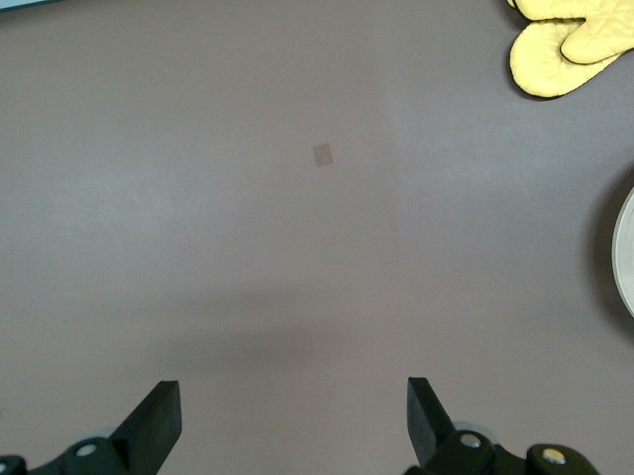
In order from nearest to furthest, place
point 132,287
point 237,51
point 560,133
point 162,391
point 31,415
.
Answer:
point 162,391
point 560,133
point 237,51
point 132,287
point 31,415

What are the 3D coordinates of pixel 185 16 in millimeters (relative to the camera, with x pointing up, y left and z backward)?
(330, 196, -556)

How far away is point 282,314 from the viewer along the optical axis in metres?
0.566

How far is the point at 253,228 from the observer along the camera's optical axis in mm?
563

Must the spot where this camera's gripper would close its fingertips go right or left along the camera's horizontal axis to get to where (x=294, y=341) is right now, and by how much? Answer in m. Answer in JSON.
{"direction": "left", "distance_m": 0.027}

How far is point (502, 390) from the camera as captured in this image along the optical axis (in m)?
0.531

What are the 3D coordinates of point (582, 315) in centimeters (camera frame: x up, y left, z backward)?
(-9.8, -35.2, -51.0)

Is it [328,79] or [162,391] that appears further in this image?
[328,79]

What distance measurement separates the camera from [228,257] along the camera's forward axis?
572mm

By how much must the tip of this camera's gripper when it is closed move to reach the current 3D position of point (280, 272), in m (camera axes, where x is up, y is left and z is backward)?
(0.017, 0.047, -0.398)

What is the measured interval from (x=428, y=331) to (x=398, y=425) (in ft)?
0.480

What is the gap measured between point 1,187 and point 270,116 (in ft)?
1.507

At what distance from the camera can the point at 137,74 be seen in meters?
0.572

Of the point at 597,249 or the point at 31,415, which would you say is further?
the point at 31,415

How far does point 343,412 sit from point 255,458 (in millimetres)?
160

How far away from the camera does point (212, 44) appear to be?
55.4 centimetres

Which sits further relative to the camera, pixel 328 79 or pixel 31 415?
pixel 31 415

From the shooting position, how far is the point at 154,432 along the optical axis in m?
0.127

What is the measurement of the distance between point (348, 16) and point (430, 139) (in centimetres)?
20.4

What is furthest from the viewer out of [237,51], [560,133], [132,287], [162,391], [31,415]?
[31,415]

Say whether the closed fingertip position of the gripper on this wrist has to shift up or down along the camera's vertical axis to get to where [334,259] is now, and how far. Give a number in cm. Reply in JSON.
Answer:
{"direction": "up", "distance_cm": 3.7}

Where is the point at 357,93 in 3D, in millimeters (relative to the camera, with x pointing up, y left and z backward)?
(206, -51, -531)

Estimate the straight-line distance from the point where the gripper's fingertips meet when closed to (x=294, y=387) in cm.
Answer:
43.7

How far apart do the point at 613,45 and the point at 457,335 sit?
40.8cm

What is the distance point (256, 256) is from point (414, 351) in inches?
10.45

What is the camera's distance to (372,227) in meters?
0.540

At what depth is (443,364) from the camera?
539 mm
